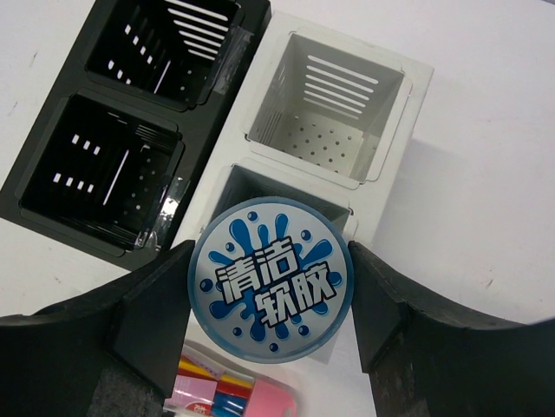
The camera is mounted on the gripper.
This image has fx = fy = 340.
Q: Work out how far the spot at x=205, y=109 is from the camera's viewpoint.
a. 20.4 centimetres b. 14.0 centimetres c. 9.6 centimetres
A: a
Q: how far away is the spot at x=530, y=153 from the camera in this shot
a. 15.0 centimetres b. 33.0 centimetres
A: b
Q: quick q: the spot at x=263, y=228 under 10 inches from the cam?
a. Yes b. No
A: a
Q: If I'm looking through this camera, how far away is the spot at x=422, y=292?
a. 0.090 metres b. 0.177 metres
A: a
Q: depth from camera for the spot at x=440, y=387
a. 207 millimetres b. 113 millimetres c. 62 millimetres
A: c
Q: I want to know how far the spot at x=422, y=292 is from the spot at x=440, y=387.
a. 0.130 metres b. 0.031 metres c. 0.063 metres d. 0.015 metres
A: b
